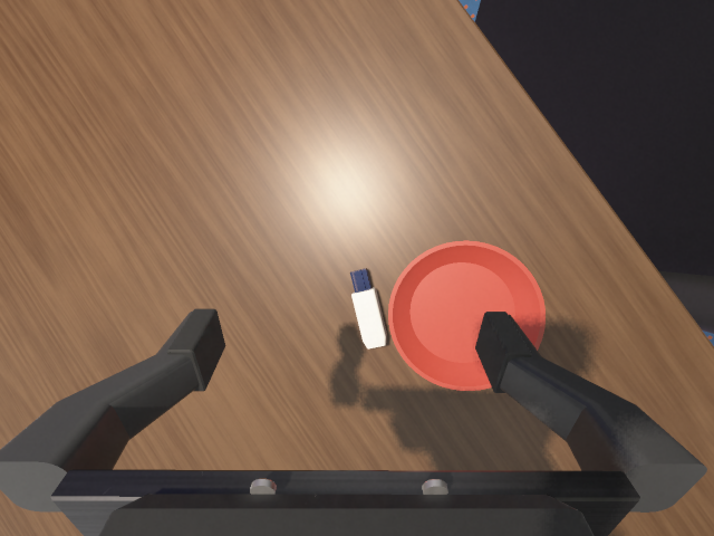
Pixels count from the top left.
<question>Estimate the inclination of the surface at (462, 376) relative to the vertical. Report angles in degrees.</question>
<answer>43</answer>
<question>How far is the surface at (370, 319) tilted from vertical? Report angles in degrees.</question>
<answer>90</answer>
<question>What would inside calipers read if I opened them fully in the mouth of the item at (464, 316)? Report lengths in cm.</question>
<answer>9</answer>
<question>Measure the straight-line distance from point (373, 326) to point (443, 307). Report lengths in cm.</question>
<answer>5</answer>
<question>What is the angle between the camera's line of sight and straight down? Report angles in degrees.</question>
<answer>10</answer>
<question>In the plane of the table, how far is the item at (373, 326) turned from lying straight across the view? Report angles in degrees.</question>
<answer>76</answer>
